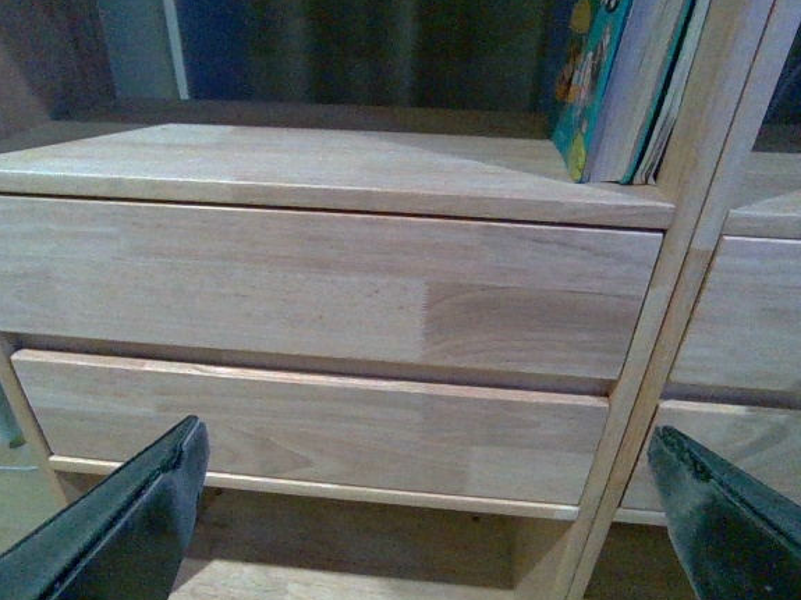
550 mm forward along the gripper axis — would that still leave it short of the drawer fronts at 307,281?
No.
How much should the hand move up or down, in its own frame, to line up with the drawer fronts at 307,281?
121 mm down.
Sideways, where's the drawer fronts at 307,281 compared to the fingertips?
63 mm left.
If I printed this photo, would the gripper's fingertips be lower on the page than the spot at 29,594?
No.
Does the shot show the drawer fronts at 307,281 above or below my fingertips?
Above.
